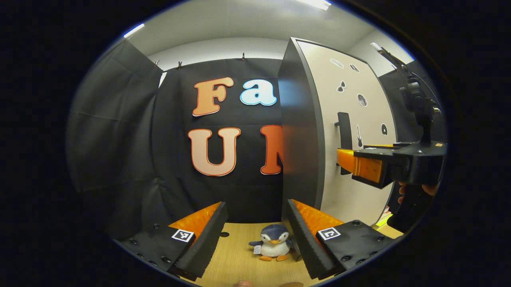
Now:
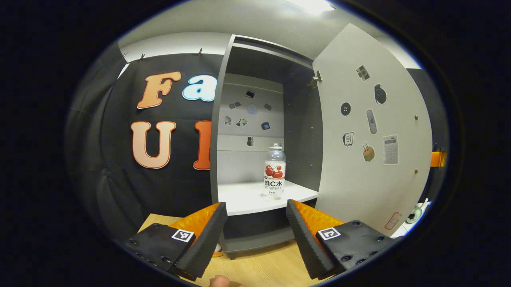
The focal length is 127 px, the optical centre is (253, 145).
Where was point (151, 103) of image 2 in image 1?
[208, 109]
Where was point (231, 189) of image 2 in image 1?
hidden
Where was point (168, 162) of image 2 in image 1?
[233, 168]
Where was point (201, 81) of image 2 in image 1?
[256, 86]
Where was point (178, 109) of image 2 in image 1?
[240, 115]
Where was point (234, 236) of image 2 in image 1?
hidden
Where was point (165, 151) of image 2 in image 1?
[230, 158]
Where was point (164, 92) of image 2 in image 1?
[220, 98]
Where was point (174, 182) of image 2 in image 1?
[239, 188]
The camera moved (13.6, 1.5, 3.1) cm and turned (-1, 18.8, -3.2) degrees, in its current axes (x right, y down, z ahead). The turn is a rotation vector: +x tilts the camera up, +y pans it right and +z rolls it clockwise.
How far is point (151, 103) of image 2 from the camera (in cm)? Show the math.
Match in image 1: (208, 109)
Lens distortion: too large to triangulate
Depth by eye: about 53.6 cm
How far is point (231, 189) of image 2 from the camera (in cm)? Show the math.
Match in image 1: hidden, so can't triangulate
Depth by eye: about 45.9 cm
